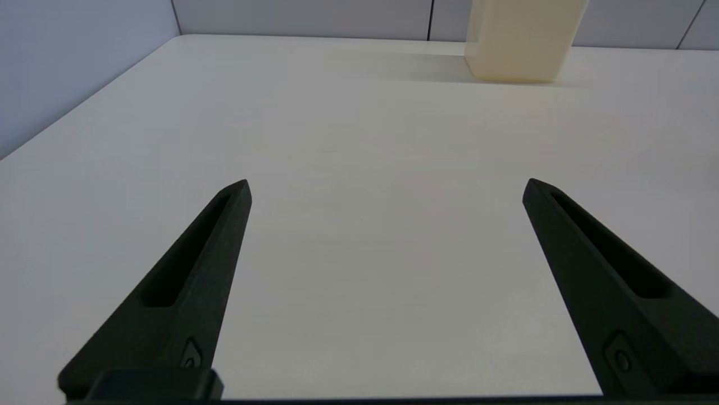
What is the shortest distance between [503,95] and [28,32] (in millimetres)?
495

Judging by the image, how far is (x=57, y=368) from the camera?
0.179 meters

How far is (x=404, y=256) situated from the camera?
240mm

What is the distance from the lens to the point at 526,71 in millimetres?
452

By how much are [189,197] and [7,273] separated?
114 millimetres

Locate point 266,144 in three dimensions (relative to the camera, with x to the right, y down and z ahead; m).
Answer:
(-0.093, -0.059, 0.340)

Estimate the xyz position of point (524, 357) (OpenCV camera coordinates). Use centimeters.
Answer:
(8.3, 7.9, 18.9)

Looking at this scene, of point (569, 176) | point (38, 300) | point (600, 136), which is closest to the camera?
point (38, 300)

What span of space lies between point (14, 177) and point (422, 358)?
1.151ft

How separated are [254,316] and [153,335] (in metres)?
0.147

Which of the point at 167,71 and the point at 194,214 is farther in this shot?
the point at 167,71

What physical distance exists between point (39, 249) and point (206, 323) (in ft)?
0.787

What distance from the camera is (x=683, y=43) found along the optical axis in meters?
0.577

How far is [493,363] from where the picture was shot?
0.611ft

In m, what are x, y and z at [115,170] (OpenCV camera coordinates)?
(-0.213, -0.032, 0.306)

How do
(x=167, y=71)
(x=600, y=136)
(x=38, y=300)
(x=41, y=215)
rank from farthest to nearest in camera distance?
1. (x=167, y=71)
2. (x=600, y=136)
3. (x=41, y=215)
4. (x=38, y=300)

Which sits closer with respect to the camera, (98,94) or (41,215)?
(41,215)

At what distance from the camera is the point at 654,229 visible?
0.265 meters

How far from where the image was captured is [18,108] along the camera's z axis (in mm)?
336

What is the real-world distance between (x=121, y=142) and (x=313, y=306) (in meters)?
0.265

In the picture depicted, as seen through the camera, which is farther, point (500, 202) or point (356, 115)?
point (356, 115)

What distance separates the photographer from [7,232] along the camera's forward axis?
250 millimetres

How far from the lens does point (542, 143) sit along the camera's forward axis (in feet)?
1.155
